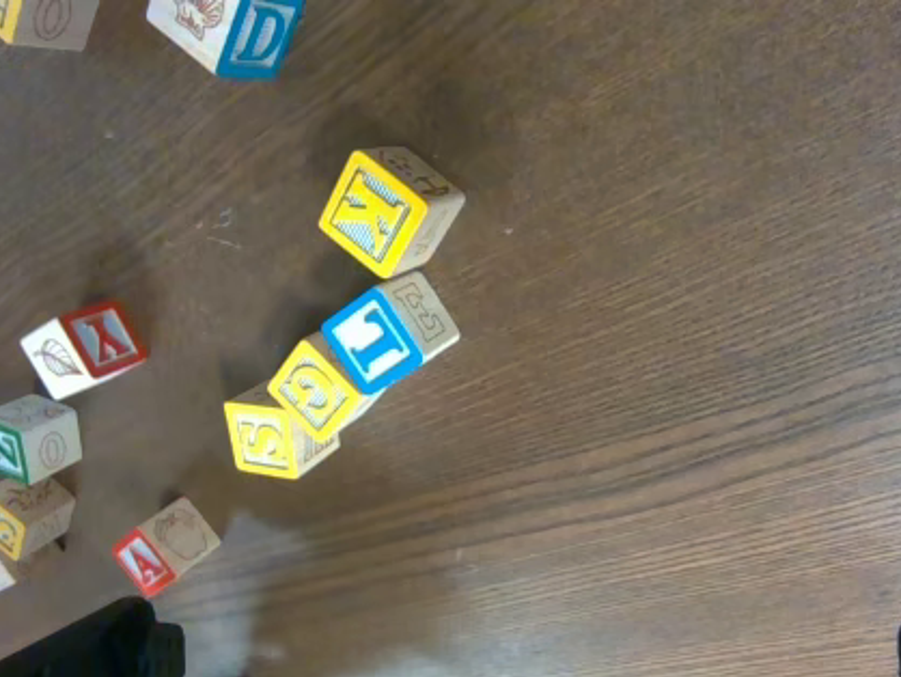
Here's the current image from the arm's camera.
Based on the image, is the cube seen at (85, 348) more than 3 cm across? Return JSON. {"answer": true}
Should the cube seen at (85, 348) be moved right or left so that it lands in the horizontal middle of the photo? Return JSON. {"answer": "right"}
